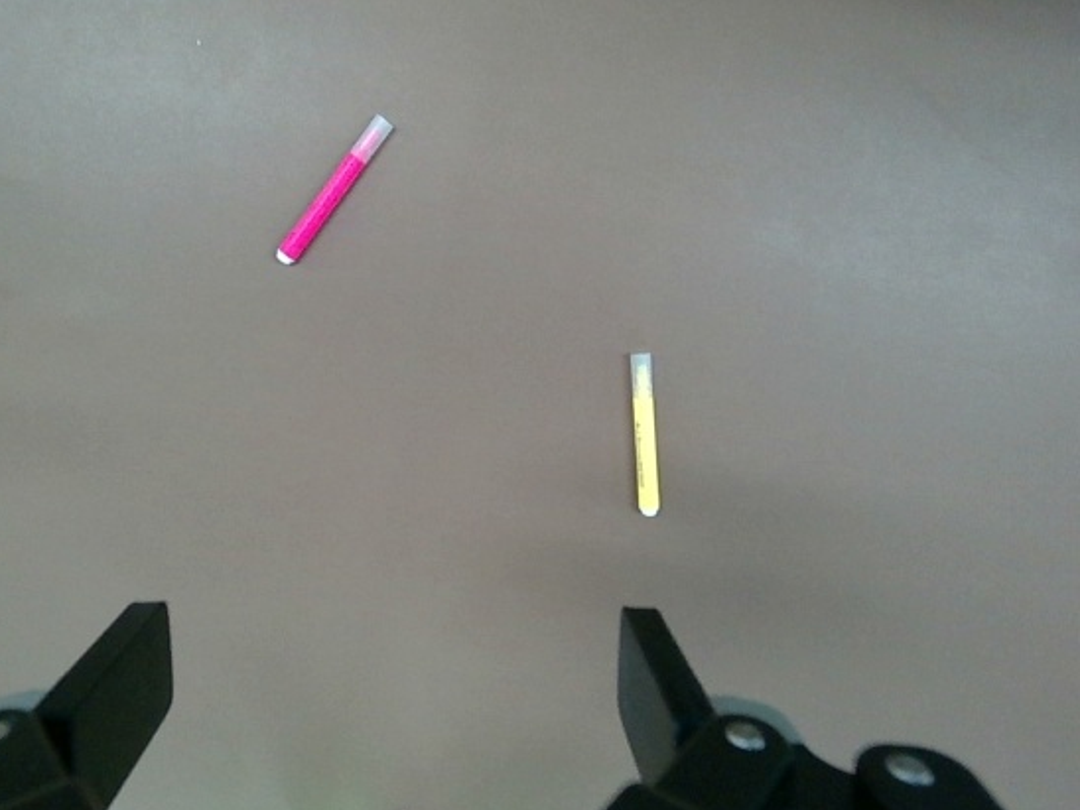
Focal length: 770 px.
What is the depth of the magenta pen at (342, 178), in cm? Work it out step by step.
True span ≈ 13.3 cm
Edges: (282, 261), (386, 119)
Span in pixels = √((386 − 282)² + (261 − 119)²) = 176 px
Distance = focal length × true span / span in pixels = 770 × 13.3 / 176 = 58.2 cm
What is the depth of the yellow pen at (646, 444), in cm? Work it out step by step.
True span ≈ 13.2 cm
Edges: (641, 353), (650, 514)
Span in pixels = √((650 − 641)² + (514 − 353)²) = 161 px
Distance = focal length × true span / span in pixels = 770 × 13.2 / 161 = 63.1 cm
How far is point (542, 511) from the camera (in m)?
0.62
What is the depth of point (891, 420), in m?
0.61
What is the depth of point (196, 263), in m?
0.59
